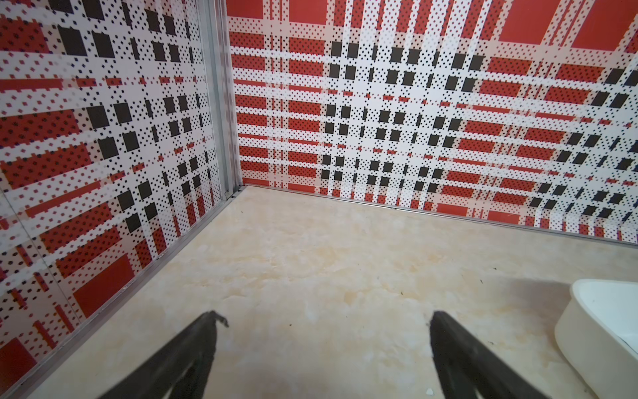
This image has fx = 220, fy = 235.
**Question:** Do you think pixel column 86, row 78 or pixel column 329, row 29 is closer to the camera?
**Answer:** Pixel column 86, row 78.

**Question:** Do you think pixel column 219, row 299 or pixel column 243, row 240 is closer to the camera?
**Answer:** Pixel column 219, row 299.

**Question:** Do you think pixel column 189, row 161 or pixel column 212, row 178 is closer to the camera?
**Answer:** Pixel column 189, row 161.

**Question:** what is distance of pixel column 325, row 307 to the camera
**Answer:** 257 mm.

